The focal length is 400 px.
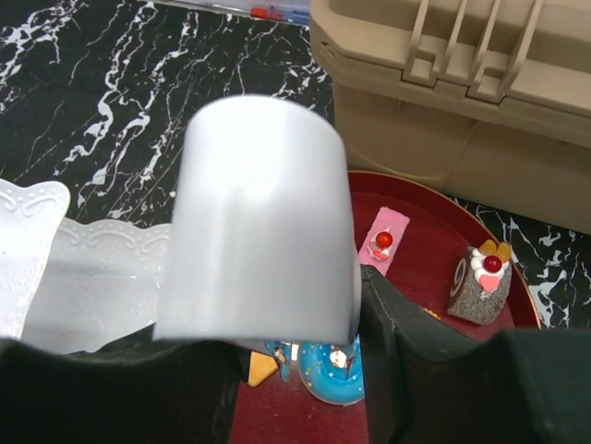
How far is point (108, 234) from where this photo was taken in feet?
1.239

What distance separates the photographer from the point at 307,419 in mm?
314

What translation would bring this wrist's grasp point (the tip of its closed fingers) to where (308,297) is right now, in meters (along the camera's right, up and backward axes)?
(-0.001, 0.000, 0.048)

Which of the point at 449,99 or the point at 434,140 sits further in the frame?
the point at 434,140

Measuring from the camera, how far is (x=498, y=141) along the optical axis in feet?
0.919

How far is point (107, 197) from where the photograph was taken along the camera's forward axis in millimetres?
413

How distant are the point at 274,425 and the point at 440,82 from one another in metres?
0.275

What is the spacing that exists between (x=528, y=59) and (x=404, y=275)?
203 mm

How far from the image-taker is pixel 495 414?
38mm

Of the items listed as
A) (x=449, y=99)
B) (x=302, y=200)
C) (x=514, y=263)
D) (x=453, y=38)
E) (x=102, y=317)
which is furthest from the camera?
(x=102, y=317)

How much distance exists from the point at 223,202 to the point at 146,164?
354mm

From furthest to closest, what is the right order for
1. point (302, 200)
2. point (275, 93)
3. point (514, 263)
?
point (275, 93) → point (514, 263) → point (302, 200)

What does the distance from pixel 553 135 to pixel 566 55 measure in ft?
0.153

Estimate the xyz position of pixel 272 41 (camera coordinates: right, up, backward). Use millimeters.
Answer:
(-26, 219, -489)

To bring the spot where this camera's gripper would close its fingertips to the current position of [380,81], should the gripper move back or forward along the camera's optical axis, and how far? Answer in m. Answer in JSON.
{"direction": "forward", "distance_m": 0.093}

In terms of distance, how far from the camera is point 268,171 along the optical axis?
0.354 ft

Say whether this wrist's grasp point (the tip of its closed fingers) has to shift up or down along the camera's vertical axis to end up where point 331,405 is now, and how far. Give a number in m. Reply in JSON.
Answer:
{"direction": "down", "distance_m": 0.128}

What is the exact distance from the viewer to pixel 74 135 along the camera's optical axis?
1.466 ft

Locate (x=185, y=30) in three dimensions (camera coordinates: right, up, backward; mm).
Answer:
(-134, 235, -504)

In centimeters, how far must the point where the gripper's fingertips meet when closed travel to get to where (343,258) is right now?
3.7

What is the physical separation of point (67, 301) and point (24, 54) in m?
0.321

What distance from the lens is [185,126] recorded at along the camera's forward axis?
44.3 centimetres

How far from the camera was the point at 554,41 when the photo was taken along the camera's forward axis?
198 mm

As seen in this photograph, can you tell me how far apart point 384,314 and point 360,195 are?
30.4 cm

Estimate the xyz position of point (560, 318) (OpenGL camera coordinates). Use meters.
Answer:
(0.236, -0.086, -0.335)

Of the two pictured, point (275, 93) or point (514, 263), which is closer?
point (514, 263)

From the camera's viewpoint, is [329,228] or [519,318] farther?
[519,318]
